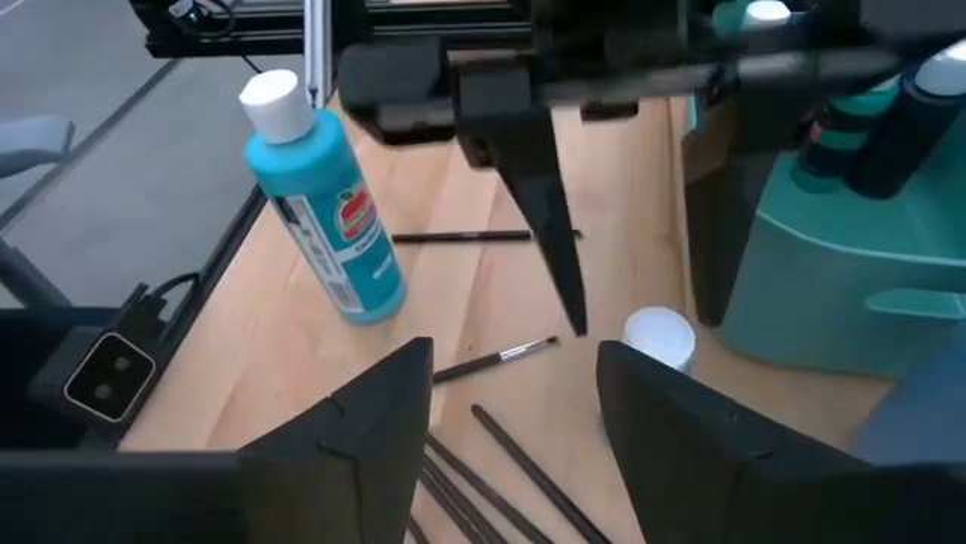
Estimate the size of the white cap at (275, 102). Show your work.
Real size ≈ 3.1 cm
Endpoints: (261, 74), (294, 139)
Size in the image = √((294 − 261)² + (139 − 74)²) = 73 px
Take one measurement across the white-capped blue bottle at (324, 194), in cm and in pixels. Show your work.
Real size ≈ 4.5 cm
Endpoints: (282, 216), (361, 176)
Size in the image = √((361 − 282)² + (216 − 176)²) = 89 px
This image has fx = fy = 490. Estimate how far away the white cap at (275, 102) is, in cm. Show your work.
Depth = focal length × real size ÷ size in the image = 490 × 3.1 ÷ 73 = 20.8 cm
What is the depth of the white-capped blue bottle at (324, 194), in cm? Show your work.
Depth = focal length × real size ÷ size in the image = 490 × 4.5 ÷ 89 = 24.8 cm
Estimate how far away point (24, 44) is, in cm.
272.0
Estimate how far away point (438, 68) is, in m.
0.14
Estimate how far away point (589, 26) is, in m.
0.15
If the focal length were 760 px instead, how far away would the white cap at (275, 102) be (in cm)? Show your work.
Depth = focal length × real size ÷ size in the image = 760 × 3.1 ÷ 73 = 32.3 cm
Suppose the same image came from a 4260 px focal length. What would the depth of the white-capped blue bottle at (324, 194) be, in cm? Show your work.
Depth = focal length × real size ÷ size in the image = 4260 × 4.5 ÷ 89 = 215.4 cm
